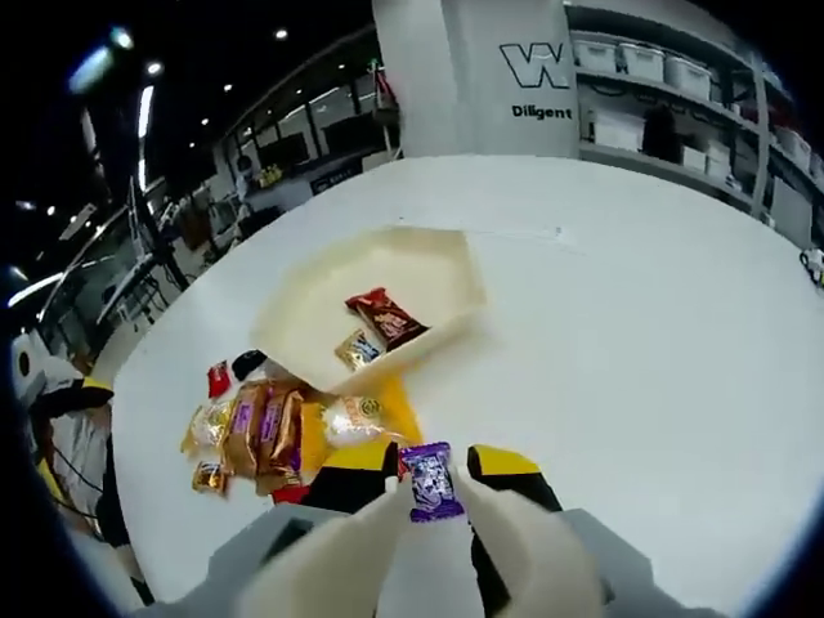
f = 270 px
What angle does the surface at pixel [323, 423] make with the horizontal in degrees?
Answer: 11
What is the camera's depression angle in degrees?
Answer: 39
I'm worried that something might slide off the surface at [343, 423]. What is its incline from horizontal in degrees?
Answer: 12
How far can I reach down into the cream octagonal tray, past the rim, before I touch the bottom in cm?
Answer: 2.7
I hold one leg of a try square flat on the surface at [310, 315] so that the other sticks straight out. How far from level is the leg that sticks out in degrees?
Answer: 88
